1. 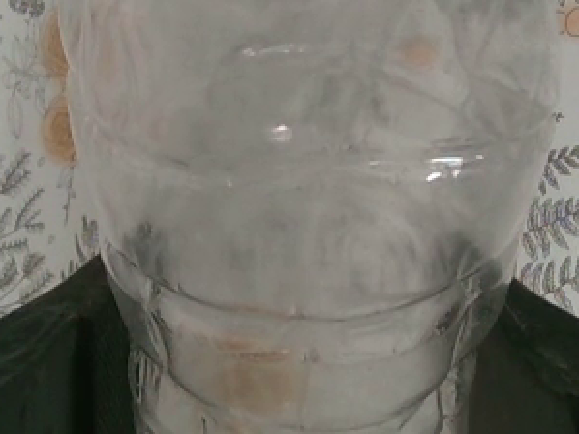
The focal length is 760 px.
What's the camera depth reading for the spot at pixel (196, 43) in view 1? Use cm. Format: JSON {"value_cm": 9}
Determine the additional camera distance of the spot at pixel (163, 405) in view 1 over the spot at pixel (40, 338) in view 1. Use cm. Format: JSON {"value_cm": 2}
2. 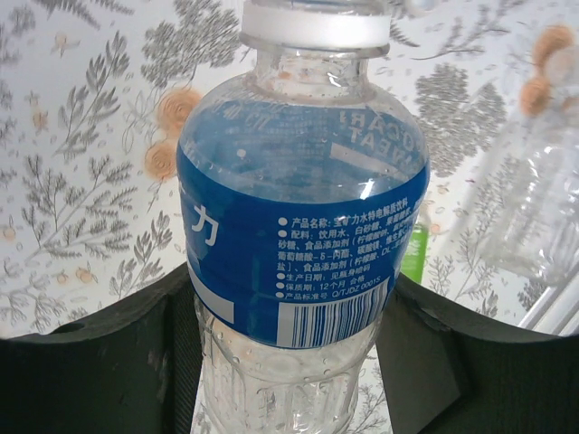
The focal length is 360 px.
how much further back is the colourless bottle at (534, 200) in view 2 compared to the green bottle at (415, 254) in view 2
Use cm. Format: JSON {"value_cm": 6}
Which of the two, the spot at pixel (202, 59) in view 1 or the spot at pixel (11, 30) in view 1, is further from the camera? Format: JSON {"value": "spot at pixel (11, 30) in view 1"}
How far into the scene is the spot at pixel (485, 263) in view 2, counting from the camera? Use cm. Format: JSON {"value_cm": 34}
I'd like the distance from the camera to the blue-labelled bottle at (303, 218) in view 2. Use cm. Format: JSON {"value_cm": 7}
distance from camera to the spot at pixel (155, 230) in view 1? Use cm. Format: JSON {"value_cm": 10}
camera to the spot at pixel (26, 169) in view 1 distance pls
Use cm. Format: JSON {"value_cm": 37}
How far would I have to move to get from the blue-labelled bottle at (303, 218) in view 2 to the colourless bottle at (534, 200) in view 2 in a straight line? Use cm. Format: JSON {"value_cm": 35}
